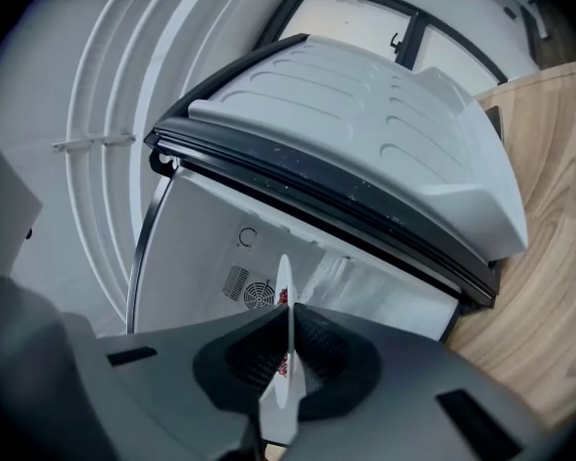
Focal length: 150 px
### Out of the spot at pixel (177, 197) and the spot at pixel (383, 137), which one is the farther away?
spot at pixel (177, 197)

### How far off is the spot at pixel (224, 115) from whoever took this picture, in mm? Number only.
108

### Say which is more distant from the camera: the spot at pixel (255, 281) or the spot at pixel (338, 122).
spot at pixel (255, 281)

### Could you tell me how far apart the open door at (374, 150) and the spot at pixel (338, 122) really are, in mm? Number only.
46

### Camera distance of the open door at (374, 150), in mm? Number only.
121

